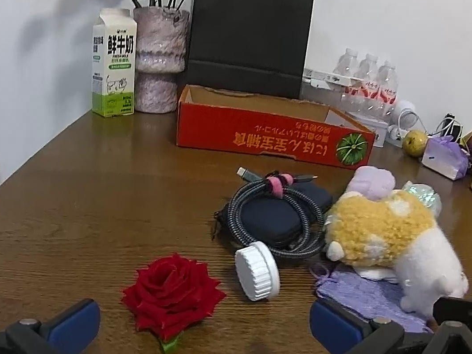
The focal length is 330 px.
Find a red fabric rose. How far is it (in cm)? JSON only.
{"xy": [173, 297], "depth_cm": 18.3}
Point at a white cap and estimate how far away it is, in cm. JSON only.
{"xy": [258, 265], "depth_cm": 20.8}
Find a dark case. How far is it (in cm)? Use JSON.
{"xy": [276, 211], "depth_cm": 29.1}
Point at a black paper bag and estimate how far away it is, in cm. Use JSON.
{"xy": [249, 42], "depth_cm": 62.0}
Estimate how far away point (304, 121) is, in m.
0.471
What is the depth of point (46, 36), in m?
0.678
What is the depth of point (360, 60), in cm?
73.0
